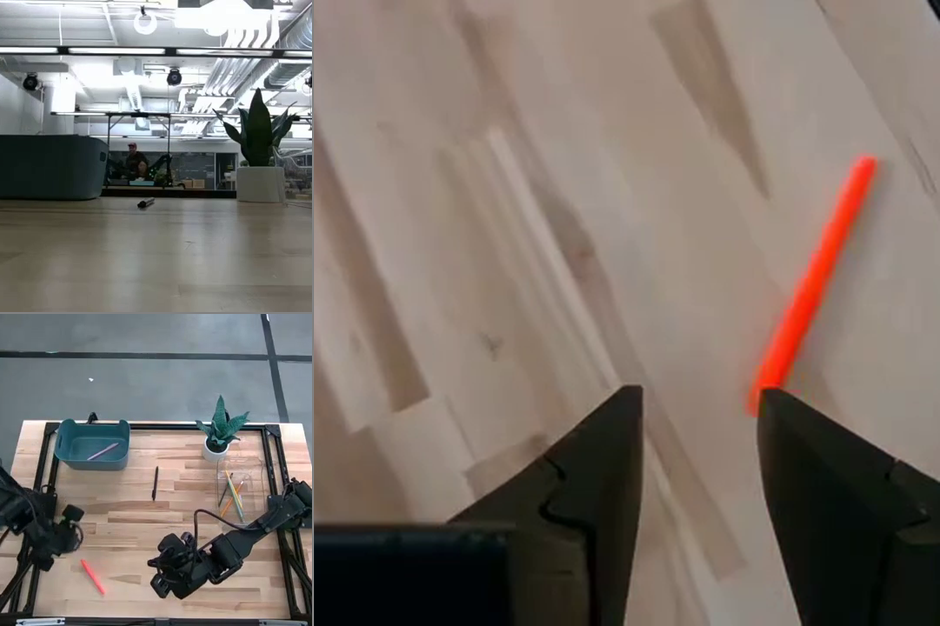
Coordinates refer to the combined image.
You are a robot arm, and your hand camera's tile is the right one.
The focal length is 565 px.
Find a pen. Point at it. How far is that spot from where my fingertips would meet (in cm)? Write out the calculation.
Where the fingertips would meet: pixel (710, 415), depth ≈ 11.0 cm
Pen: pixel (811, 286), depth ≈ 26.4 cm
Ahead = object depth - fingertip depth = 26.4 - 11.0 = 15.4 cm
Right of the fingertips ≈ 6.2 cm
Down from the fingertips ≈ -3.4 cm
Distance = √(ahead² + right² + down²) = √(15.4² + 6.2² + (-3.4)²) = 16.9 cm
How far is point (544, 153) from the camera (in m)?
0.29
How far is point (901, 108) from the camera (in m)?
0.28
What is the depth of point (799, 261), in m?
0.28
